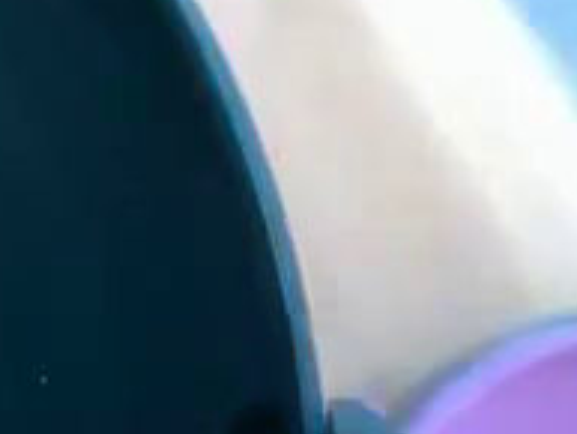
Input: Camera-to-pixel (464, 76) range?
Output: 32.2 cm
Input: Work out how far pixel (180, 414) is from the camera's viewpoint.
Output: 11.9 cm
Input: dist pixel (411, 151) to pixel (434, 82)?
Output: 2.5 cm
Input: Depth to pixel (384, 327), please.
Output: 29.7 cm
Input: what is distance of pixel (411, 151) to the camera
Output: 31.2 cm
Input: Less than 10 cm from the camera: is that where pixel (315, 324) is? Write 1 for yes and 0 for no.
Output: 0
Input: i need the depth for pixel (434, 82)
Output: 31.9 cm
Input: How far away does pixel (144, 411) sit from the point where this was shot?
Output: 12.1 cm
